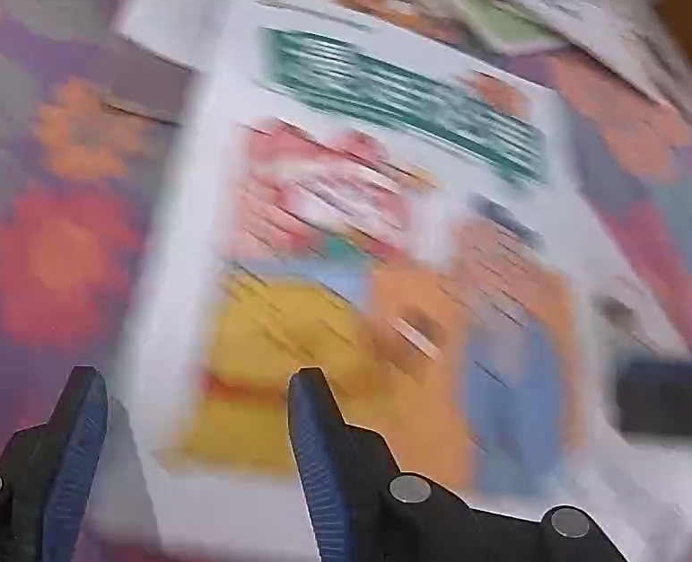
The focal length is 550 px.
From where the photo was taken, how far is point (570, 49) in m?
0.34

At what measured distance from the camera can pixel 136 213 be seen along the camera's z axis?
15.2 centimetres

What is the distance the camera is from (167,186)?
160 millimetres

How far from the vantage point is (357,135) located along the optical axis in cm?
19.7

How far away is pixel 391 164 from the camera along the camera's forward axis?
0.647ft

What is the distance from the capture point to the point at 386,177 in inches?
7.61

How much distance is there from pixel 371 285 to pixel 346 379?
3.1cm

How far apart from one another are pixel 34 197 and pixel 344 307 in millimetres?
97

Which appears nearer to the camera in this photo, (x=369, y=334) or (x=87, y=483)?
(x=87, y=483)

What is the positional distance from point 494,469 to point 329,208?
99 mm

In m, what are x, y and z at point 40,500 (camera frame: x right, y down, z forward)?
(-0.045, 0.036, 0.072)

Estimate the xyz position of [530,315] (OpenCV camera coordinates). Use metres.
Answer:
(0.069, 0.013, 0.197)

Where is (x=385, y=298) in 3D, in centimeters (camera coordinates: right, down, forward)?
(1.2, 0.5, 17.2)

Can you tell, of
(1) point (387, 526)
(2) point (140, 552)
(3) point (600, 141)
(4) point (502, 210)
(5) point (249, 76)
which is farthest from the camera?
(3) point (600, 141)

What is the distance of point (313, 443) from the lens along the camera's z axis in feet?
0.34

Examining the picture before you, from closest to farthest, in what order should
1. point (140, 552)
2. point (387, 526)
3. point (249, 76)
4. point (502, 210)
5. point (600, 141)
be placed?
point (387, 526) → point (140, 552) → point (249, 76) → point (502, 210) → point (600, 141)

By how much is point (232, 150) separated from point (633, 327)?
0.19 metres

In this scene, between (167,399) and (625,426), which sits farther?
(625,426)

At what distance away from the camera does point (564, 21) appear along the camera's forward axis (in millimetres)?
324

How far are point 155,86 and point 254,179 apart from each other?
0.05 m

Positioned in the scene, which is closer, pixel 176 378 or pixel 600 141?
pixel 176 378

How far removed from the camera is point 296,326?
0.16 meters

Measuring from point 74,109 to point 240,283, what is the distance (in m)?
0.08
